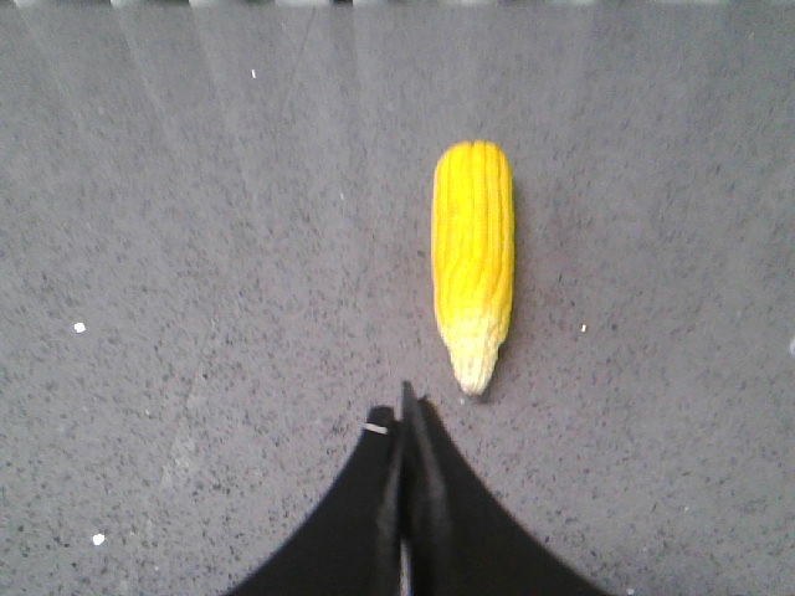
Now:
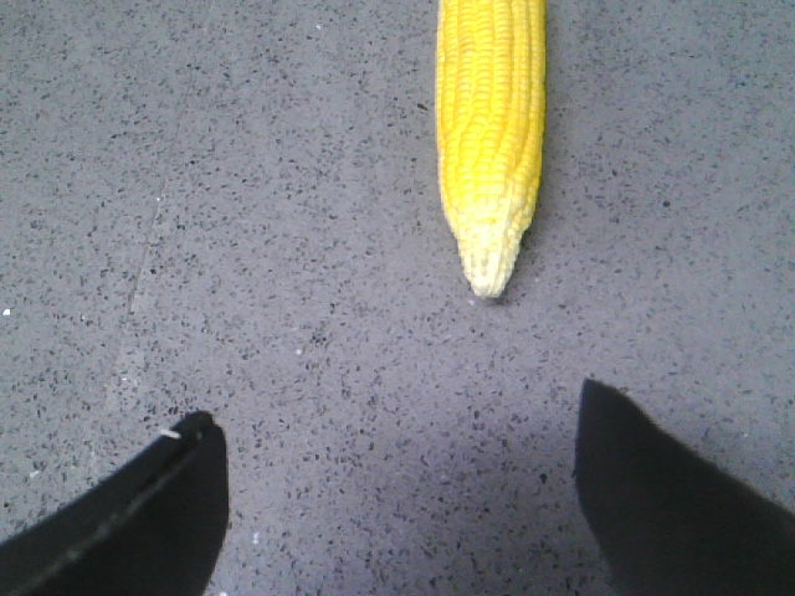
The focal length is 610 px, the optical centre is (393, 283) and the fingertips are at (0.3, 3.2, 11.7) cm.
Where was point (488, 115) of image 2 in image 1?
[471, 258]
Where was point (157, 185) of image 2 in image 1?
[211, 311]
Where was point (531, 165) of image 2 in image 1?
[504, 294]
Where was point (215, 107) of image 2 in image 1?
[260, 253]
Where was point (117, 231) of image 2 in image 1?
[178, 345]
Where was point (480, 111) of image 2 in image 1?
[464, 255]
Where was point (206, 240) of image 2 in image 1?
[249, 352]
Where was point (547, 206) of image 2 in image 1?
[520, 327]
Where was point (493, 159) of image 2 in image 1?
[475, 289]
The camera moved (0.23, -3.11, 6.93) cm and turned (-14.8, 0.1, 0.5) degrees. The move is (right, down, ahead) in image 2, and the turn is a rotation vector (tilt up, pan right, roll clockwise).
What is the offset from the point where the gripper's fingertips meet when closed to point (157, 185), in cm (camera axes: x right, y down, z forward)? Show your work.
In image 1: (211, 311)
Lens distortion: small
With the camera's turn undone = (211, 311) rotated by (14.8, -0.1, -0.5) degrees = (205, 153)
Disparity in x = 205 - 157 = 48 px
Pixels from centre = 205 - 393 = -188 px
Depth = (focal length * move right - pixels from centre * move ahead) / disparity = (610 * 0.23 - (-188) * 6.93) / 48 = (140.3 - (-1302.84)) / 48 = 1443.14 / 48 = 30.1 cm
Right of the camera = (x - centre x) * depth / focal length = (157 - 393) * 30.1 / 610 = -11.6 cm
Down from the camera = (y - centre y) * depth / focal length = (185 - 283) * 30.1 / 610 = -4.8 cm
From the fingertips = (right, down, depth) - fingertips = (-11.6, -4.8, 30.1) - (0.3, 3.2, 11.7) = (-11.9, -8.0, 18.4) cm
Between the fingers? no
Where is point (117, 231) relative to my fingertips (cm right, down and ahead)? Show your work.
In image 1: (178, 345)
Lens distortion: small
With the camera's turn undone = (178, 345) rotated by (14.8, -0.1, -0.5) degrees = (175, 188)
Disparity in x = 175 - 117 = 58 px
Pixels from centre = 175 - 393 = -218 px
Depth = (focal length * move right - pixels from centre * move ahead) / disparity = (610 * 0.23 - (-218) * 6.93) / 58 = (140.3 - (-1510.74)) / 58 = 1651.04 / 58 = 28.5 cm
Right of the camera ~ -12.7 cm
Down from the camera ~ -2.4 cm
From the fingertips = (right, down, depth) - fingertips = (-12.7, -2.4, 28.5) - (0.3, 3.2, 11.7) = (-13.0, -5.6, 16.8) cm
Between the fingers? no
